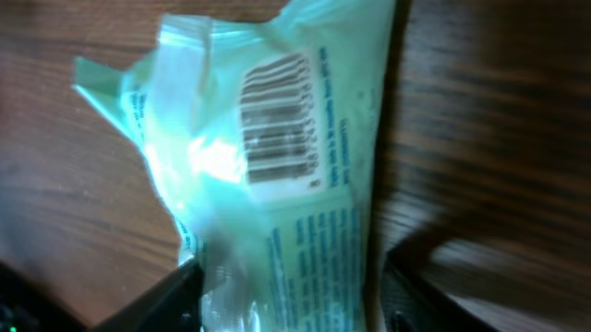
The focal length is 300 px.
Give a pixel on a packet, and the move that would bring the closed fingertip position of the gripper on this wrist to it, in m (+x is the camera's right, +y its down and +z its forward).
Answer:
(288, 276), offset (-0.001, -0.005, -0.016)

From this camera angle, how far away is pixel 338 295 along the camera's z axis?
0.085 metres

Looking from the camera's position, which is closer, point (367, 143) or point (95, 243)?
point (367, 143)

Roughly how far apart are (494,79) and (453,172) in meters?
0.023

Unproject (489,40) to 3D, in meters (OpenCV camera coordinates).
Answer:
(0.040, -0.026, 0.061)

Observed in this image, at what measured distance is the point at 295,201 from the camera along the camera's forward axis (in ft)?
0.233

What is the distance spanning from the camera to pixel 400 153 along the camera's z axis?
0.079 m

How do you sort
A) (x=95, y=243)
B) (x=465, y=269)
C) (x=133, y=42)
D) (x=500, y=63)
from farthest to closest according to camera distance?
(x=95, y=243) → (x=133, y=42) → (x=465, y=269) → (x=500, y=63)

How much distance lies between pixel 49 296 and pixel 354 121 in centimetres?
43.4

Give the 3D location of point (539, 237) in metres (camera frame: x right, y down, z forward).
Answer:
(0.060, 0.018, 0.072)

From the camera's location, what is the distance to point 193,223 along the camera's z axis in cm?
8.0

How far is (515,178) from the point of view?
0.226 feet

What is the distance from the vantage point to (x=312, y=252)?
0.077 m

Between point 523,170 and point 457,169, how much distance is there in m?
0.013

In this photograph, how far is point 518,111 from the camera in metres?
0.063

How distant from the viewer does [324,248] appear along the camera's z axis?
0.078 m

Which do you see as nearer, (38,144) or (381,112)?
(381,112)

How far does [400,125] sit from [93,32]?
0.120 m
